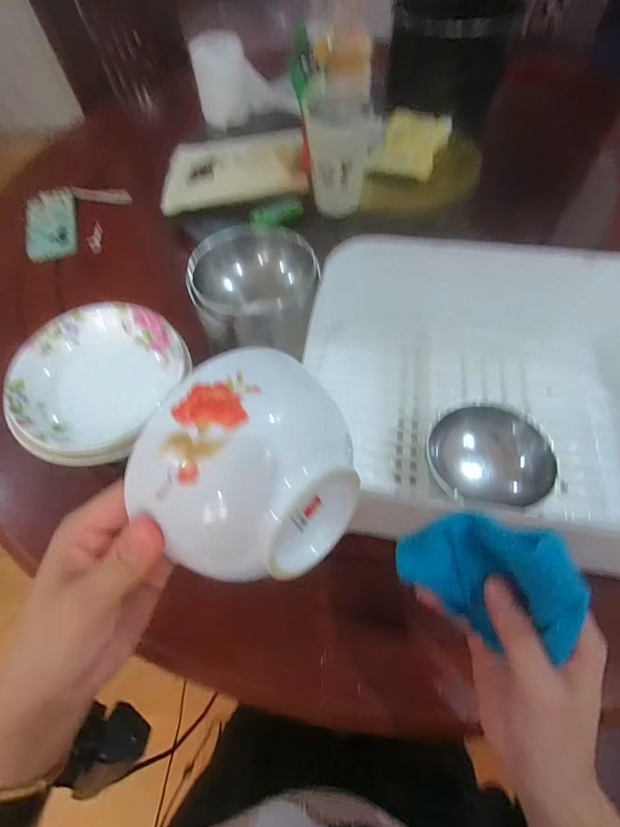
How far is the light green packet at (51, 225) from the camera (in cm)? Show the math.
Endpoints: (51, 189), (51, 261)
Physical size ≈ 12.7 cm
Size in pixels = 261 - 189 = 72 px
Focal length ≈ 400 px
Depth = focal length × physical size / size in pixels = 400 × 12.7 / 72 = 70.6 cm
